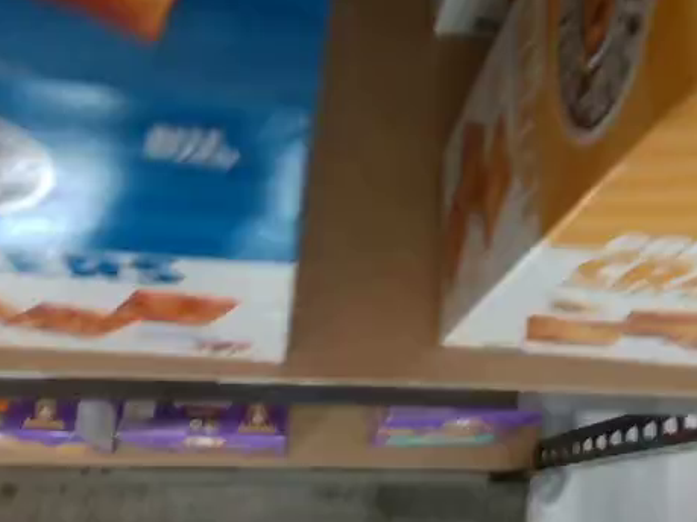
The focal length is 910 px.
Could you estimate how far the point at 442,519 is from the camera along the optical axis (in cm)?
102.4

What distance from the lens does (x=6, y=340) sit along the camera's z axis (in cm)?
30.0

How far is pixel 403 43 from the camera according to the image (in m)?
0.357

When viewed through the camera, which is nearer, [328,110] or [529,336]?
[529,336]

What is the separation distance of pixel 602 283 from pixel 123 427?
605 millimetres

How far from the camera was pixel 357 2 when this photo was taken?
1.180 feet

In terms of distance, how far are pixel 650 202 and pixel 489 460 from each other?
33.38 inches

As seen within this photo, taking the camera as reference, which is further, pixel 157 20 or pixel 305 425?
pixel 305 425

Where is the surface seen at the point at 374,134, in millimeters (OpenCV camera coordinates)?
(10, -48, 346)

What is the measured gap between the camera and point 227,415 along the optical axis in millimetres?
767

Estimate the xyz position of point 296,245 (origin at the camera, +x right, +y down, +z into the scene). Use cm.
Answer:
(-1.0, -0.3, 18.4)

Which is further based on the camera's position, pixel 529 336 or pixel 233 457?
pixel 233 457

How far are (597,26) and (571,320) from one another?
118 mm

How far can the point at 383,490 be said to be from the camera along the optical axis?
1.027 m

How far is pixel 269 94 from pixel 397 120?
0.761 feet

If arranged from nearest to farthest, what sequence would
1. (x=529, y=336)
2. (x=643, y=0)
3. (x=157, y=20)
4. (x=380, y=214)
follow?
1. (x=157, y=20)
2. (x=643, y=0)
3. (x=529, y=336)
4. (x=380, y=214)

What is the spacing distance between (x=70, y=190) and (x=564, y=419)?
0.884 m

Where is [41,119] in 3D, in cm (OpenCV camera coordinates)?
(-4.4, -2.0, 13.3)

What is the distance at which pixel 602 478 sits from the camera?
3.189 feet

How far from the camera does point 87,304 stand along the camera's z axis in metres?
0.238

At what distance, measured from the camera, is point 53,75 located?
0.120 m

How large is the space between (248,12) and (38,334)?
0.191 meters

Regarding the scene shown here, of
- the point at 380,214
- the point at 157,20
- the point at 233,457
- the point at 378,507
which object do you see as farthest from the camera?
the point at 378,507
